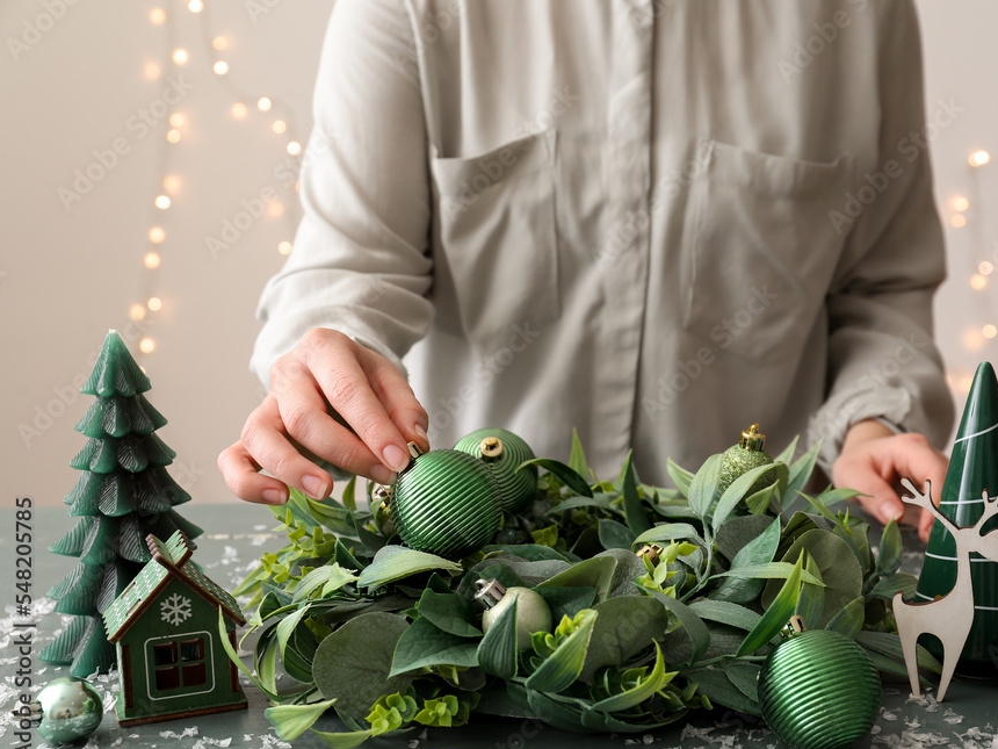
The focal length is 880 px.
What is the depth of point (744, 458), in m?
0.584
